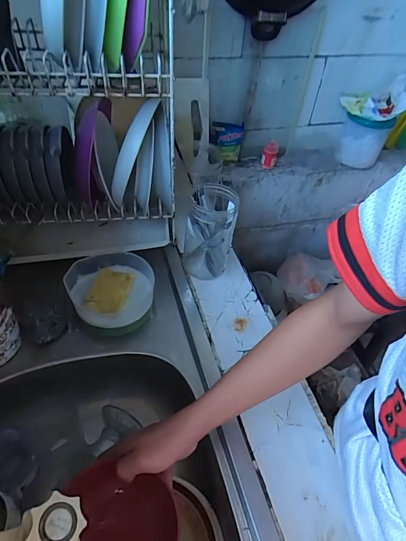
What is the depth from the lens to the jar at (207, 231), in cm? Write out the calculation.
Edges: (220, 183), (199, 279)
Actual size across the view ≈ 18.7 cm
Size in pixels = √((220 − 199)² + (279 − 183)²) = 98 px
Focal length ≈ 340 px
Depth = focal length × actual size / size in pixels = 340 × 18.7 / 98 = 64.9 cm
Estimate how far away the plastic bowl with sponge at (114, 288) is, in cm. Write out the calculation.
Edges: (63, 284), (155, 284)
Actual size across the view ≈ 16.4 cm
Size in pixels = 155 − 63 = 92 px
Depth = focal length × actual size / size in pixels = 340 × 16.4 / 92 = 60.6 cm
